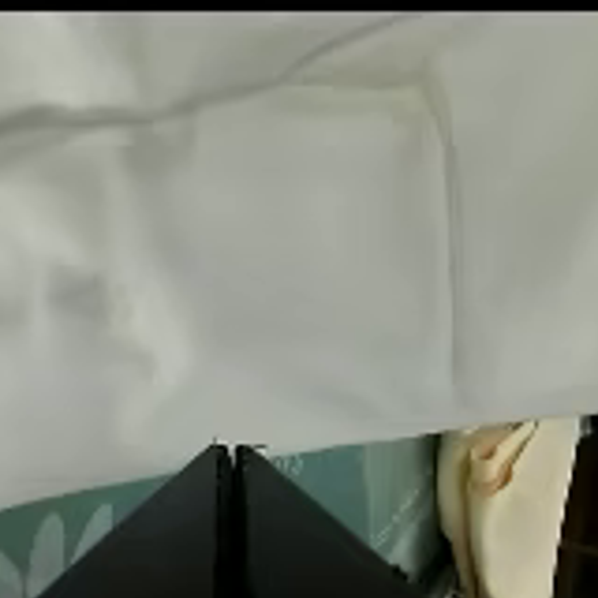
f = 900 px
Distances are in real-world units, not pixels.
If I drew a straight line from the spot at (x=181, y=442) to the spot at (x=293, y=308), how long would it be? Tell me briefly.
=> Around 8 cm, point to point.
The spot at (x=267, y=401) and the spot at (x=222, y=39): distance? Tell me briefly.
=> The distance is about 13 cm.
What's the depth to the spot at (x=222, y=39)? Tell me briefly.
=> It's roughly 28 cm from the lens.
